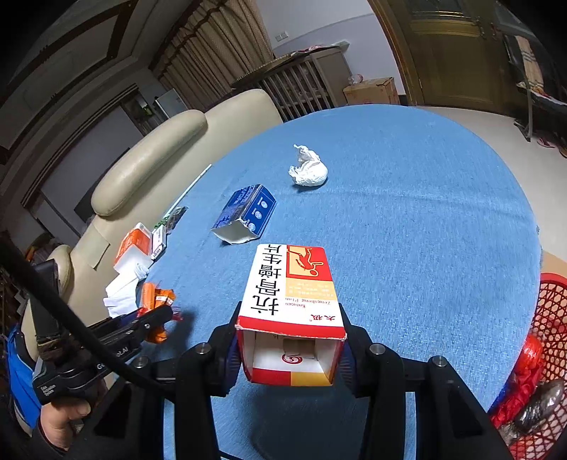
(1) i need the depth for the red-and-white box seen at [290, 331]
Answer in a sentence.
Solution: From where the picture was taken, the red-and-white box seen at [290, 331] is about 0.078 metres away.
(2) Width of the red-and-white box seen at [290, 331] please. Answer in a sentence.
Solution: From the image, the width of the red-and-white box seen at [290, 331] is estimated at 0.042 metres.
